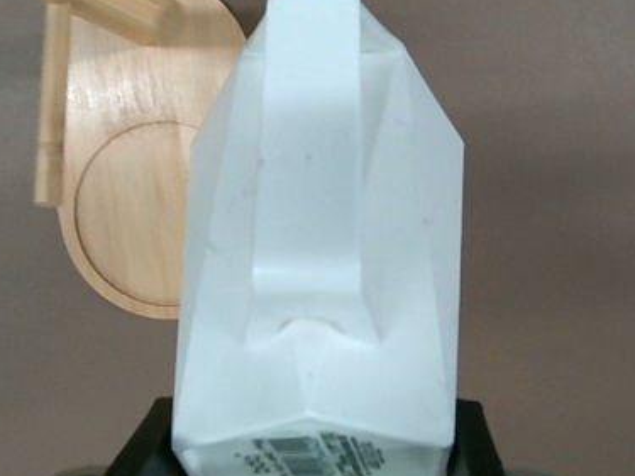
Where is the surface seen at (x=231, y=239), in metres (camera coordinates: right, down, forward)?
(-0.017, 0.000, 0.135)

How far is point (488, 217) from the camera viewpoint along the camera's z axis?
44.0 centimetres

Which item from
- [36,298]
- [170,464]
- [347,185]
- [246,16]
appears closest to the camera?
[347,185]

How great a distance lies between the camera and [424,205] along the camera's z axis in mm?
135

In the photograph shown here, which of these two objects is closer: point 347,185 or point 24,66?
point 347,185

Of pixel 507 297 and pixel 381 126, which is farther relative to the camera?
pixel 507 297

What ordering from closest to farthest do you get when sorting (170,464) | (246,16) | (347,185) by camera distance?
(347,185) < (170,464) < (246,16)

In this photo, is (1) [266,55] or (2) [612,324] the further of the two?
(2) [612,324]

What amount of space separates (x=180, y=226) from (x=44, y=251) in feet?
0.305

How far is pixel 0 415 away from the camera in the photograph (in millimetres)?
462

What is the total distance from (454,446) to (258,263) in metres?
0.060

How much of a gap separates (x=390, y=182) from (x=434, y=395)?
4.3cm

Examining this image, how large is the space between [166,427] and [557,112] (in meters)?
0.364

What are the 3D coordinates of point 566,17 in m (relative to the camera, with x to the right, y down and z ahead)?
(0.165, -0.146, 0.417)

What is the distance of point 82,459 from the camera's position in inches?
18.43

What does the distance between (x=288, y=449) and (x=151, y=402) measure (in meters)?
0.355

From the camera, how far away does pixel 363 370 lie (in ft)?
0.416

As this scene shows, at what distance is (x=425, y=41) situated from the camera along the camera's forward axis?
16.54 inches

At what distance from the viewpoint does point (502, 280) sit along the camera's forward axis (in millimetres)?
447

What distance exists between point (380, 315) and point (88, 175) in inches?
13.46

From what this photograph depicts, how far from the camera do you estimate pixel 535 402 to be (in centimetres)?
46.2

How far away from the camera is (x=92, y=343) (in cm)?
45.4

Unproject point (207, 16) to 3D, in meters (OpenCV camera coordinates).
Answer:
(-0.068, -0.139, 0.408)
